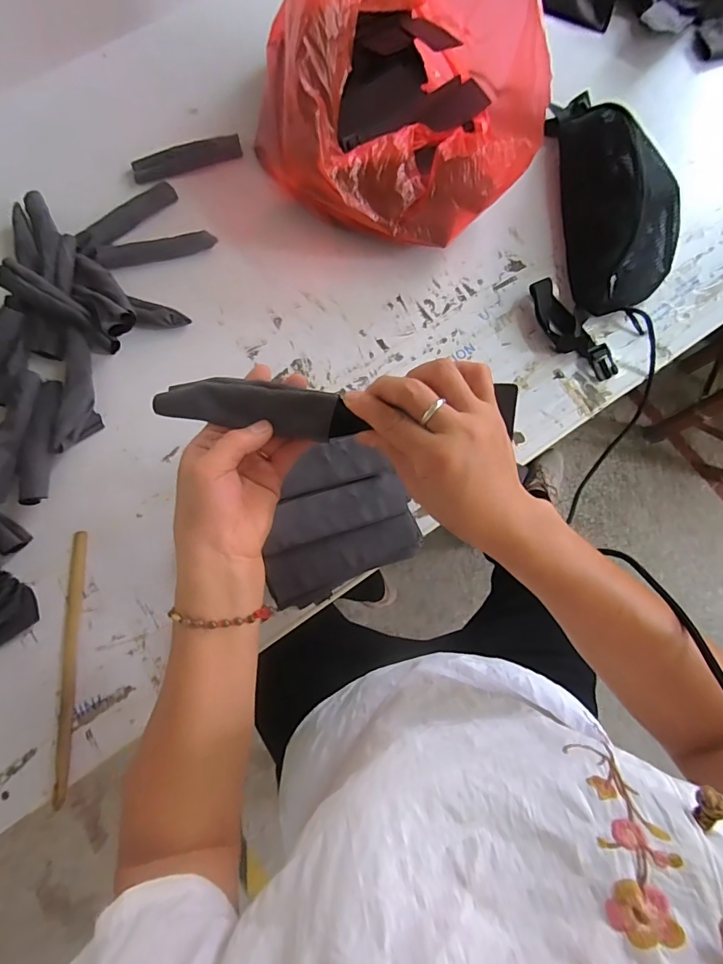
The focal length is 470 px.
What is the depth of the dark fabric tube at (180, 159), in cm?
62.6
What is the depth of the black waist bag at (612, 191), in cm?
58.1
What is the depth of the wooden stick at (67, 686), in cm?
48.7
